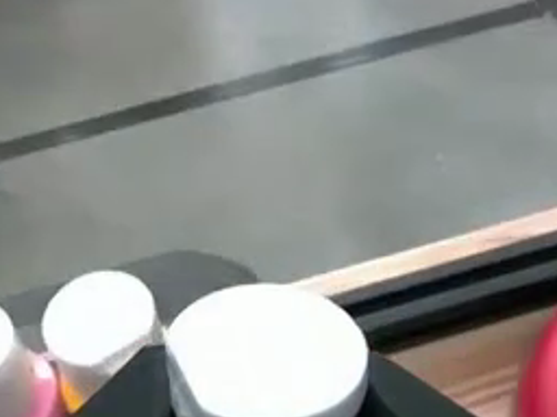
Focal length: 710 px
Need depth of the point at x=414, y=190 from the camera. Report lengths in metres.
Around 1.53 m.
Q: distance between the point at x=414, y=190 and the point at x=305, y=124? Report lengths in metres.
About 0.32 m apart.
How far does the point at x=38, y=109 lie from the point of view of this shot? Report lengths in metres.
That's 1.81 m.
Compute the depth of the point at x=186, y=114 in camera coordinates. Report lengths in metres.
Looks like 1.76 m.
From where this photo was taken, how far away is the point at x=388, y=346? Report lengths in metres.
The point at x=388, y=346 sits about 0.26 m away.
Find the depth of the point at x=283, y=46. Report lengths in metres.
Approximately 1.94 m.
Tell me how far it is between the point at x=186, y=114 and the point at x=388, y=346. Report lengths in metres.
I'd say 1.55 m.
